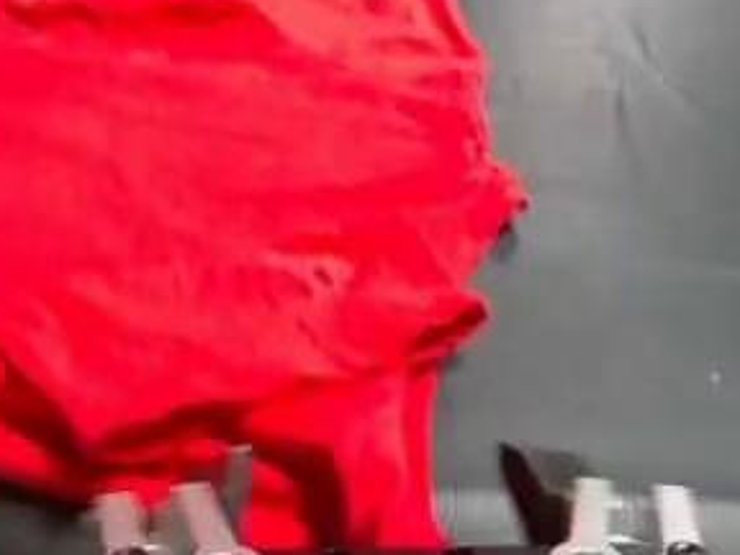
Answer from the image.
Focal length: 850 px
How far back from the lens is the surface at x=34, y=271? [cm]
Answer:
Depth: 29.6 cm.
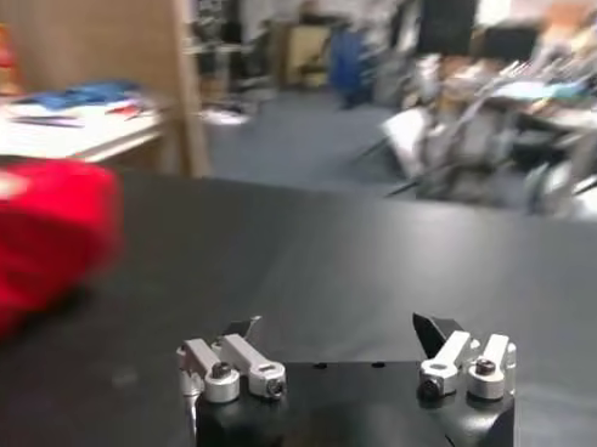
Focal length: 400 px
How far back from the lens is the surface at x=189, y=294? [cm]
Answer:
Depth: 38.8 cm.
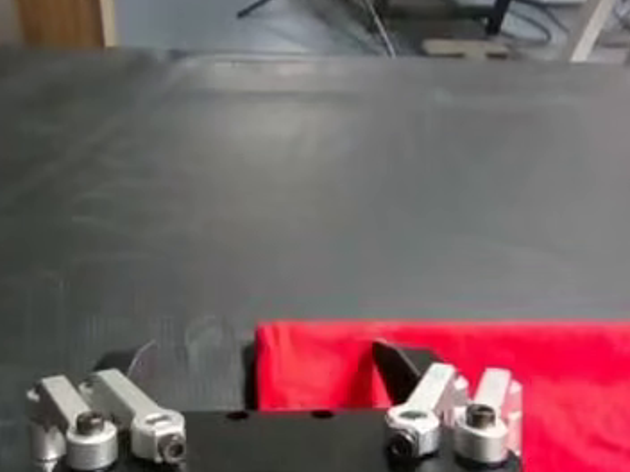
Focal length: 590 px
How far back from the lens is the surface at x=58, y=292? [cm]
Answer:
Depth: 22.8 cm.
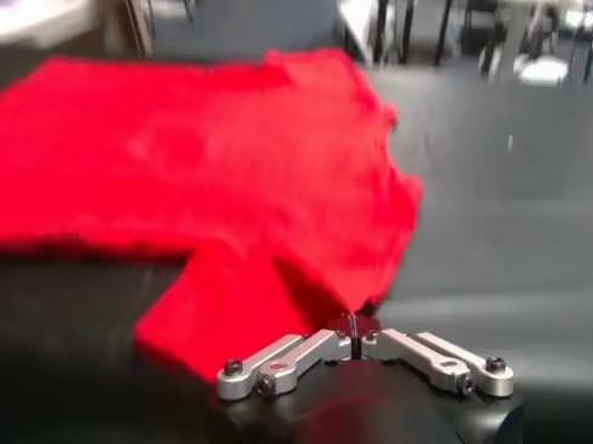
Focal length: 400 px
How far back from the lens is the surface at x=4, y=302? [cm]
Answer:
Depth: 29.0 cm.
